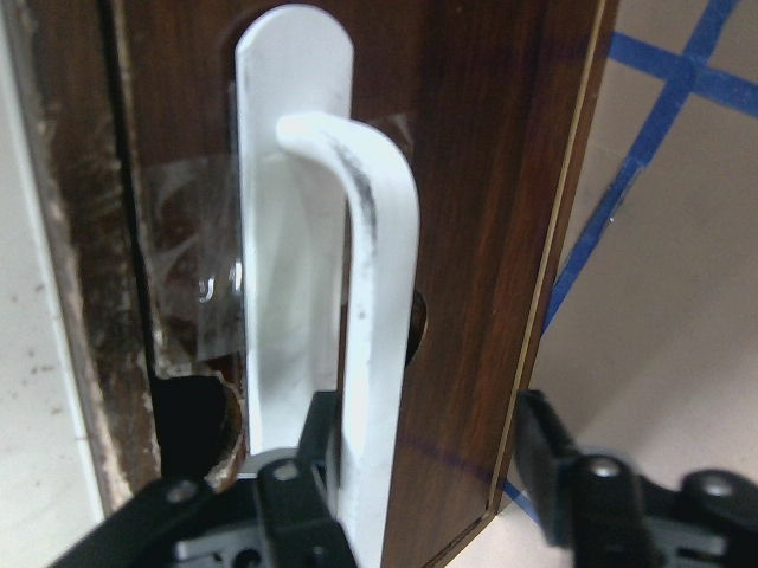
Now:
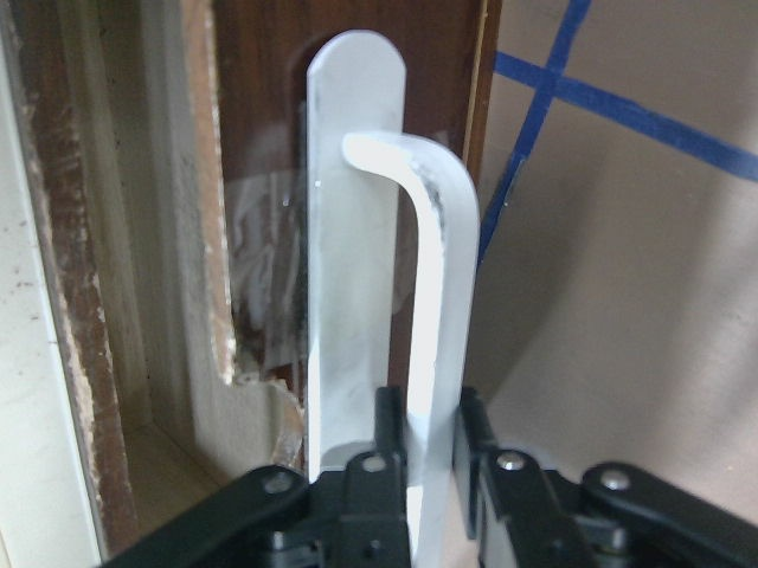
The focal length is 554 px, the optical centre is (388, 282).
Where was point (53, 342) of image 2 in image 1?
[82, 438]
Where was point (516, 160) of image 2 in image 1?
[631, 167]
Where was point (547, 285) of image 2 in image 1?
[661, 319]
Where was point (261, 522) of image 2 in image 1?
on the gripper
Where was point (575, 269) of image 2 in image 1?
[701, 302]
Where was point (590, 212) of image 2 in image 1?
[730, 236]
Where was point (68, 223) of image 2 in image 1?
[104, 287]
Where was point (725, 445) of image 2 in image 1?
out of view
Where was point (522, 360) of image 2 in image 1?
[619, 401]
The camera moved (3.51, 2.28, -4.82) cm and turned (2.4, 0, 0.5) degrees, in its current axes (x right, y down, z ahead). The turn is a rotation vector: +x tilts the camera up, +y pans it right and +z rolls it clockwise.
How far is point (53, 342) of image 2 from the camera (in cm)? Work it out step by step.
In image 1: (82, 438)
Lens distortion: small
Without the rotation = (82, 438) rotated by (-2.4, 0, -0.5) degrees = (80, 466)
Disparity in y = 466 - 342 = 124 px
Pixels from centre = 466 - 282 = 184 px
Depth = (focal length · move down - pixels from centre · move ahead) / disparity = (554 · 2.28 - 184 · (-4.82)) / 124 = (1263.12 - (-886.88)) / 124 = 2150 / 124 = 17.3 cm
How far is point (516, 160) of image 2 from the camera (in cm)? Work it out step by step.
In image 1: (631, 167)
Lens distortion: small
Without the rotation = (631, 167) rotated by (-2.4, 0, -0.5) degrees = (628, 189)
Disparity in x = 628 - 516 = 112 px
Pixels from centre = 628 - 388 = 240 px
Depth = (focal length · move right - pixels from centre · move ahead) / disparity = (554 · 3.51 - 240 · (-4.82)) / 112 = (1944.54 - (-1156.8)) / 112 = 3101.34 / 112 = 27.7 cm
